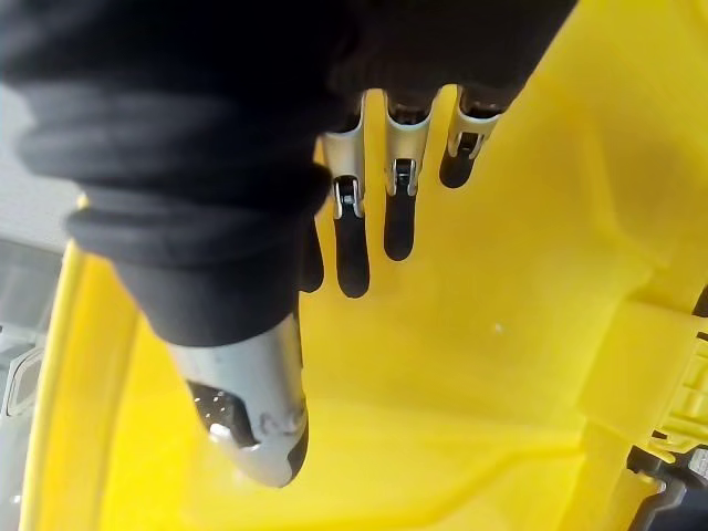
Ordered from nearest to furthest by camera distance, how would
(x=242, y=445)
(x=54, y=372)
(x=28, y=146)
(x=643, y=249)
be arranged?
1. (x=28, y=146)
2. (x=242, y=445)
3. (x=54, y=372)
4. (x=643, y=249)

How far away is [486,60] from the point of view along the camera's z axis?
0.060m

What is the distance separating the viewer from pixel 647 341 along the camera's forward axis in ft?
0.716

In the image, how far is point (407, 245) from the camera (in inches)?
6.14

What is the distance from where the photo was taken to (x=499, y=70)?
63 millimetres

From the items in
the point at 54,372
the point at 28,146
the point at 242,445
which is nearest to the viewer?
the point at 28,146

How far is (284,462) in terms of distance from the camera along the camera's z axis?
0.231 feet

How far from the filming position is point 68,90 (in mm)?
38

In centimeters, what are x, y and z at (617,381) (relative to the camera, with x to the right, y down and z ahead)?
(18.6, 7.1, 22.5)

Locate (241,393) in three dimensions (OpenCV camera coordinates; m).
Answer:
(-0.018, 0.021, 0.060)

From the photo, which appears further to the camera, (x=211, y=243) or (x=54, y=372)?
(x=54, y=372)

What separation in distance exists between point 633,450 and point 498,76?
0.279m

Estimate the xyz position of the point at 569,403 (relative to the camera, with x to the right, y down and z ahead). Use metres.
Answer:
(0.159, 0.089, 0.236)

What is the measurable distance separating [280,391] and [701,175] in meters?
0.301

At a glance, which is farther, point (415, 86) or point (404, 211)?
point (404, 211)

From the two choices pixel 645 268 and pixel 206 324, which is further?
pixel 645 268

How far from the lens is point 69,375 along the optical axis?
0.118 m

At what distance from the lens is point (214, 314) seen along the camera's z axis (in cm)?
5.2

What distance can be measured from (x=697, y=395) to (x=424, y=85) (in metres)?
0.271

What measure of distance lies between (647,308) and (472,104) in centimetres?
22.0

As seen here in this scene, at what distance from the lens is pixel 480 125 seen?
11.0 cm

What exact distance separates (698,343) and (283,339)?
27.0 centimetres

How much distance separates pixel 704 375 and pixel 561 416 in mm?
85
